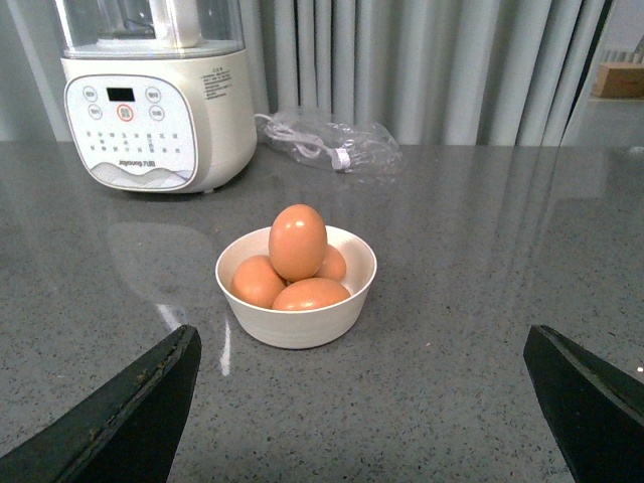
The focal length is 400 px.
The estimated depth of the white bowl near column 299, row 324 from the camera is 25.5 cm.
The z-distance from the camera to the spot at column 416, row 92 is 68.3 cm.
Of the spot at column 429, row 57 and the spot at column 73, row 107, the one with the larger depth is the spot at column 429, row 57.
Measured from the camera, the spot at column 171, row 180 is 46.8 cm away.
